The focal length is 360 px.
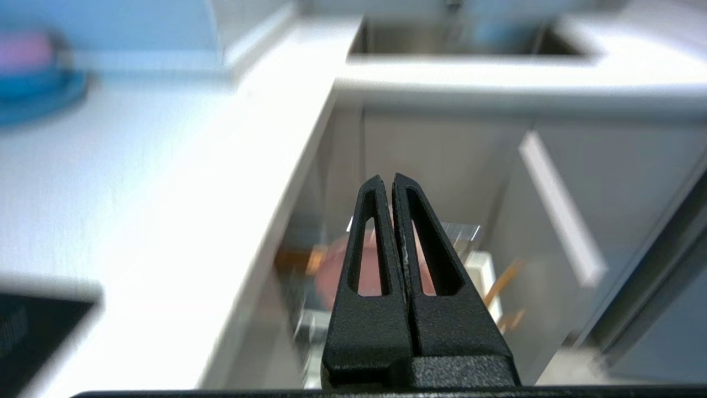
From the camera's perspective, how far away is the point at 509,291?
57.8 centimetres

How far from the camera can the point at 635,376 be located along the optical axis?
0.999 m

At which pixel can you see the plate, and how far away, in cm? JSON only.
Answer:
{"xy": [331, 266], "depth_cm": 63.2}

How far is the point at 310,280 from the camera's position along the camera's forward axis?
0.656m

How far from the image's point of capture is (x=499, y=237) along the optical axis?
0.652 m

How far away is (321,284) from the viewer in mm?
626

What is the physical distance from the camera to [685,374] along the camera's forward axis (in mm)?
959

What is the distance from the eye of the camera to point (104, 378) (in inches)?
9.12
